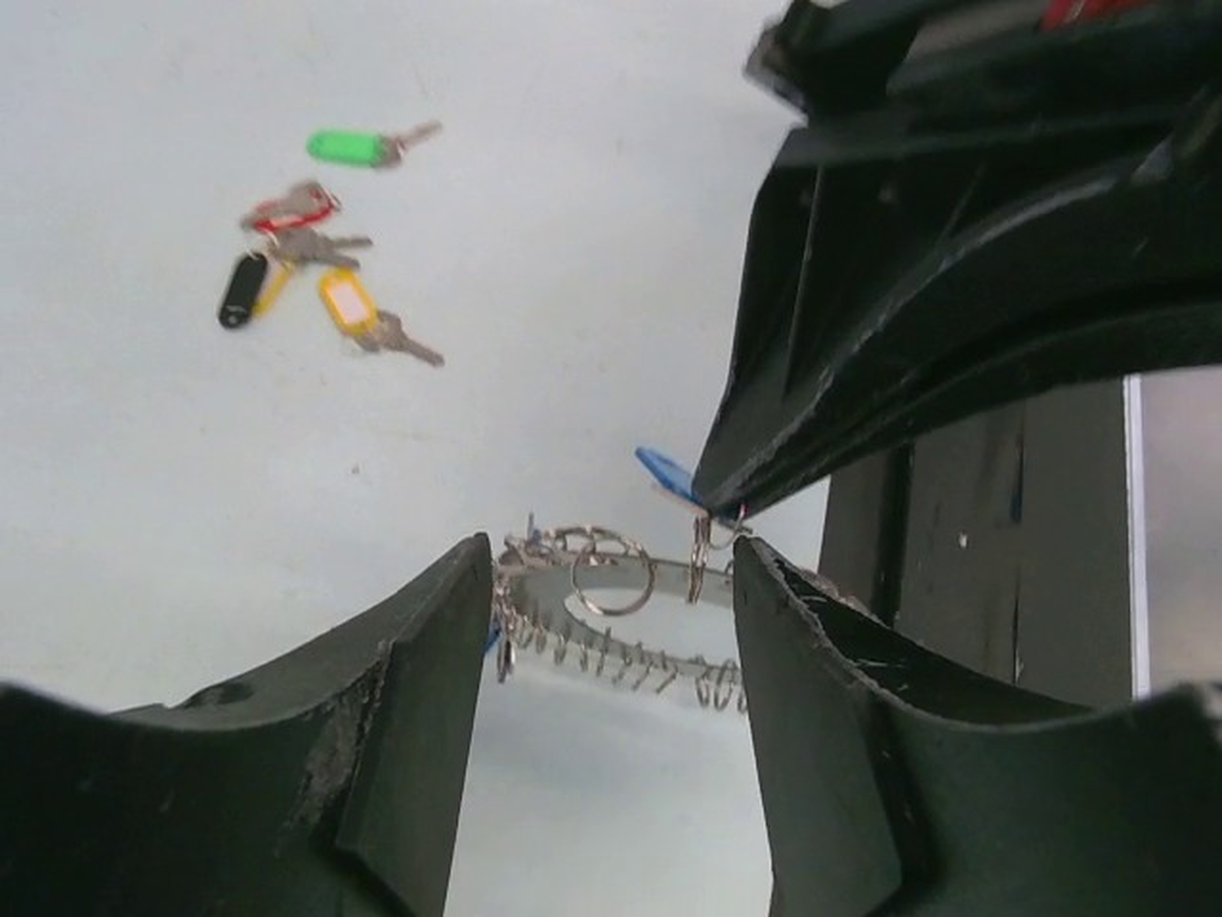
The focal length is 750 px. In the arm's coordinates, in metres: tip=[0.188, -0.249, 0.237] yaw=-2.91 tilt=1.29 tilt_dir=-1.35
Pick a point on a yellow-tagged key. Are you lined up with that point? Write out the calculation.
Yellow-tagged key: pixel (346, 297)
Going straight down, the gripper lands at: (603, 688)
Error right in the picture ≈ -0.147 m
Error up in the picture ≈ 0.216 m
Picture right, in the arm's axes = (cos(yaw), sin(yaw)) = (cos(-2.91), sin(-2.91)) = (-0.973, -0.230)
Picture up, in the arm's axes = (-sin(yaw), cos(yaw)) = (0.230, -0.973)
Move = error right × picture right + error up × picture up = -0.147 × (-0.973, -0.230) + 0.216 × (0.230, -0.973) = (0.193, -0.176) m
New position = tip + move = (0.188, -0.249) + (0.193, -0.176) = (0.381, -0.425) m
Length of the move = √(0.193² + (-0.176)²) = 0.261 m
Lined up (within 0.02 m)? 0.261 ≥ 0.02, so no
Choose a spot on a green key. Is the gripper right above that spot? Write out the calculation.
Green key: pixel (354, 148)
Going straight down, the gripper lands at: (603, 688)
Error right in the picture ≈ -0.157 m
Error up in the picture ≈ 0.327 m
Picture right, in the arm's axes = (cos(yaw), sin(yaw)) = (cos(-2.91), sin(-2.91)) = (-0.973, -0.230)
Picture up, in the arm's axes = (-sin(yaw), cos(yaw)) = (0.230, -0.973)
Move = error right × picture right + error up × picture up = -0.157 × (-0.973, -0.230) + 0.327 × (0.230, -0.973) = (0.228, -0.282) m
New position = tip + move = (0.188, -0.249) + (0.228, -0.282) = (0.416, -0.531) m
Length of the move = √(0.228² + (-0.282)²) = 0.363 m
Lined up (within 0.02 m)? 0.363 ≥ 0.02, so no
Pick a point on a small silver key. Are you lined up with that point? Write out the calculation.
Small silver key: pixel (388, 335)
Going straight down, the gripper lands at: (603, 688)
Error right in the picture ≈ -0.121 m
Error up in the picture ≈ 0.191 m
Picture right, in the arm's axes = (cos(yaw), sin(yaw)) = (cos(-2.91), sin(-2.91)) = (-0.973, -0.230)
Picture up, in the arm's axes = (-sin(yaw), cos(yaw)) = (0.230, -0.973)
Move = error right × picture right + error up × picture up = -0.121 × (-0.973, -0.230) + 0.191 × (0.230, -0.973) = (0.162, -0.158) m
New position = tip + move = (0.188, -0.249) + (0.162, -0.158) = (0.350, -0.407) m
Length of the move = √(0.162² + (-0.158)²) = 0.226 m
Lined up (within 0.02 m)? 0.226 ≥ 0.02, so no
